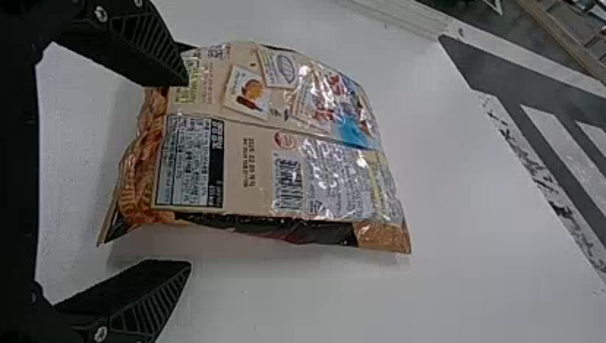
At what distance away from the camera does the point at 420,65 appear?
0.50 m

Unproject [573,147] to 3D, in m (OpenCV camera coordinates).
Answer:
(2.402, -0.215, 2.787)

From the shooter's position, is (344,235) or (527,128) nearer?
(344,235)

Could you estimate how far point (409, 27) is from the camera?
0.56 metres

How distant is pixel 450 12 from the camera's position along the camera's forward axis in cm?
369.8

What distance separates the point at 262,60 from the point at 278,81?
0.02 metres

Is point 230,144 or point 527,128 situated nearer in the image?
point 230,144

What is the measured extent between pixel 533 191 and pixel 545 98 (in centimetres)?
370.5

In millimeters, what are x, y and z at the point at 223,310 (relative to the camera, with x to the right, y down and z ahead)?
(-46, 79, 181)

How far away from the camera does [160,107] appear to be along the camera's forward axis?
202 mm

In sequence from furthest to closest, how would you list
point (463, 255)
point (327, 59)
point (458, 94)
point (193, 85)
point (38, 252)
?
point (458, 94), point (327, 59), point (463, 255), point (193, 85), point (38, 252)

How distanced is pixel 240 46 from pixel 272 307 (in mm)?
190

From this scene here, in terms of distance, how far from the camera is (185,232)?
0.20 meters

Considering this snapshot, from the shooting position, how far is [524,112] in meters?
2.81

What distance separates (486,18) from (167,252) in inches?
209.63

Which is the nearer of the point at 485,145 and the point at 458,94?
the point at 485,145

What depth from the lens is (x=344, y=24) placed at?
0.47m

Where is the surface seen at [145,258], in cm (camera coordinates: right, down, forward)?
(-8.9, 5.0, 18.0)

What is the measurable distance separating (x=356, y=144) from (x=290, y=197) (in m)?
0.08

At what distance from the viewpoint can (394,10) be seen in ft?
1.77

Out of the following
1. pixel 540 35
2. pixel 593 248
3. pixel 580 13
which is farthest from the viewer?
pixel 580 13

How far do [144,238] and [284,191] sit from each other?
0.285 feet

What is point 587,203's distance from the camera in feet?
7.37
